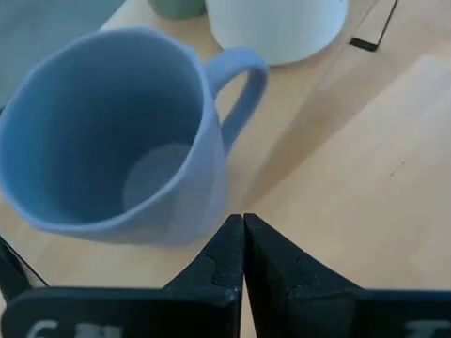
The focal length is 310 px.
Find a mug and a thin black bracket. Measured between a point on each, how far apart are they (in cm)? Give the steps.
Mug: at (114, 141), depth ≈ 16.3 cm
Thin black bracket: at (371, 46), depth ≈ 39.7 cm
Difference across the image ≈ 30.2 cm
Depth difference = 39.7 - 16.3 = 23.4 cm
Distance = √(difference across the image² + depth difference²) = √(30.2² + 23.4²) = 38.2 cm
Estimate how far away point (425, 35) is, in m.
0.391
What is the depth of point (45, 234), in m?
0.221
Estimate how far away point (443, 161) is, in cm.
33.3
